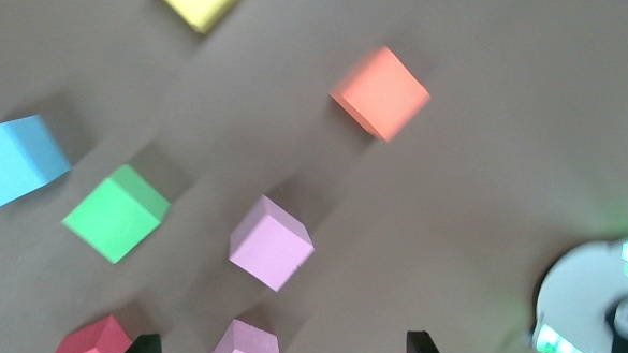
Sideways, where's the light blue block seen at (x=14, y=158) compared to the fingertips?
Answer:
24.0cm left or so.
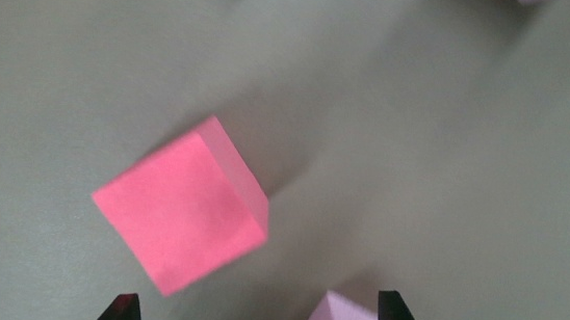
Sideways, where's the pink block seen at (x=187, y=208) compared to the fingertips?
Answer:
3.5cm left or so.
